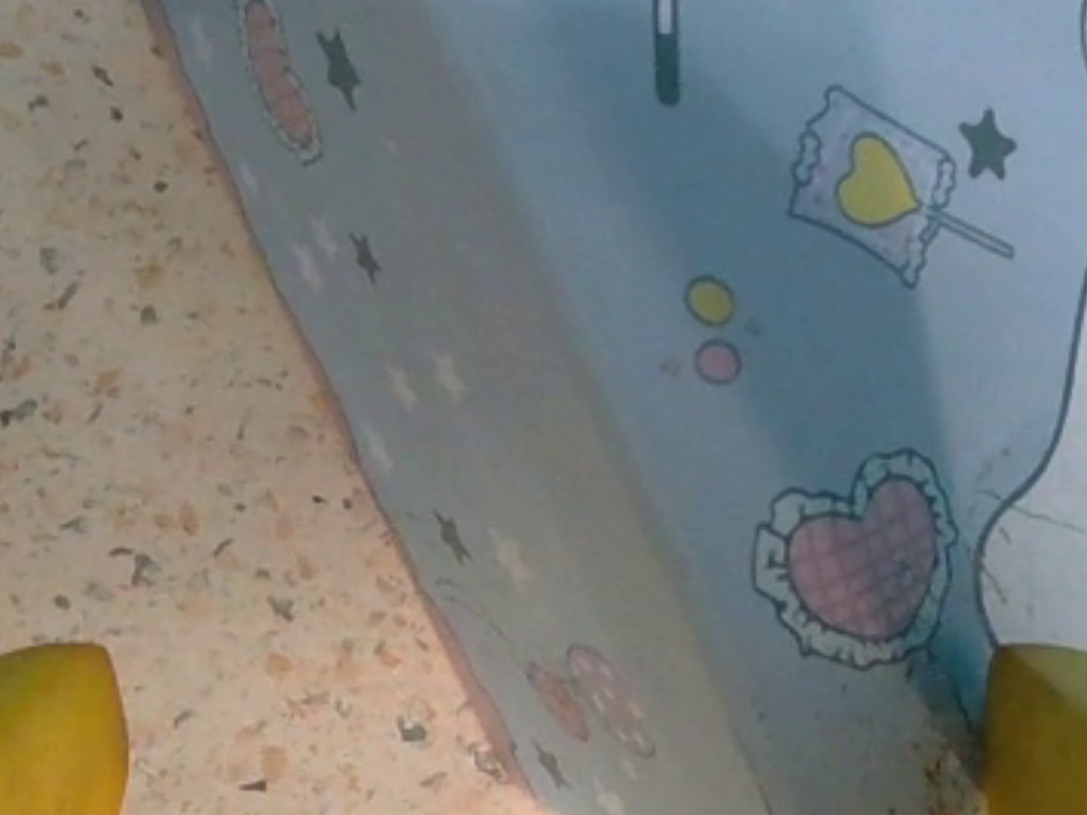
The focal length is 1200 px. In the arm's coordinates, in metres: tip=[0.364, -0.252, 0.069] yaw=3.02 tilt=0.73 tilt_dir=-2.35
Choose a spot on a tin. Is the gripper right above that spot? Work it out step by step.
Tin: at (861, 160)
Going straight down, the gripper lands at: (312, 597)
Error right in the picture ≈ 0.018 m
Error up in the picture ≈ 0.042 m
Picture right, in the arm's axes = (cos(yaw), sin(yaw)) = (cos(3.02), sin(3.02)) = (-0.993, 0.121)
Picture up, in the arm's axes = (-sin(yaw), cos(yaw)) = (-0.121, -0.993)
Move = error right · picture right + error up · picture up = 0.018 · (-0.993, 0.121) + 0.042 · (-0.121, -0.993) = (-0.023, -0.040) m
Goal = tip + move = (0.364, -0.252) + (-0.023, -0.040) = (0.341, -0.292) m
Length of the move = √((-0.023)² + (-0.040)²) = 0.046 m
Lined up (within 0.02 m)? 0.046 ≥ 0.02, so no
